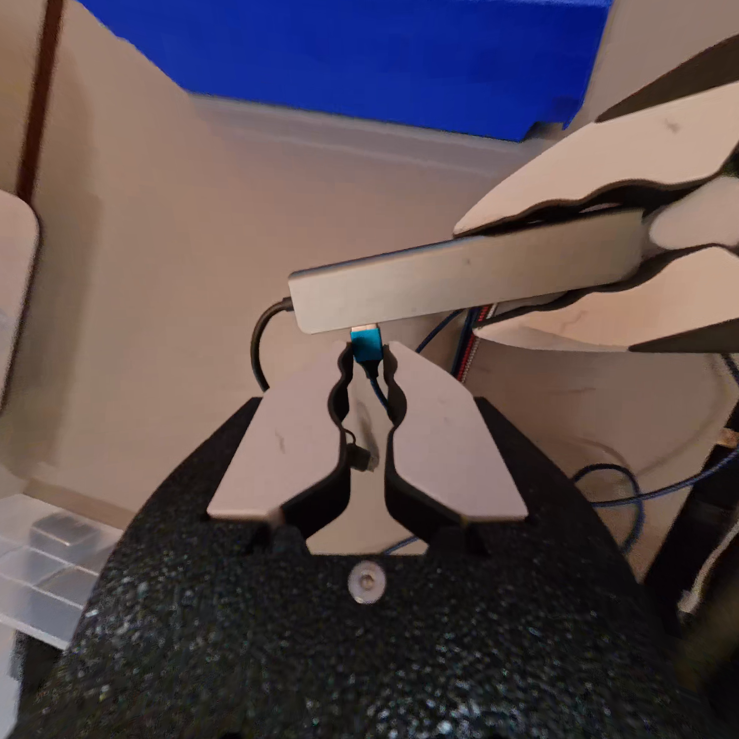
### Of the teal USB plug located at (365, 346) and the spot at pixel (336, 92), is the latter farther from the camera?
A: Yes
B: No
A: Yes

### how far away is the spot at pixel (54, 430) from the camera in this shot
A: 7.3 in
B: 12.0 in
B: 12.0 in

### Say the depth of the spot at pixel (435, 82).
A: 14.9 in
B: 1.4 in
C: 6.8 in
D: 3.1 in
C: 6.8 in

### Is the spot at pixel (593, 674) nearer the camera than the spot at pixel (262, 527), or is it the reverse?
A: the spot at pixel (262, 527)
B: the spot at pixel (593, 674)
B: the spot at pixel (593, 674)

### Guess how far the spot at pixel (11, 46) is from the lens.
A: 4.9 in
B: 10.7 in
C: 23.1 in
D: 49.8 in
B: 10.7 in

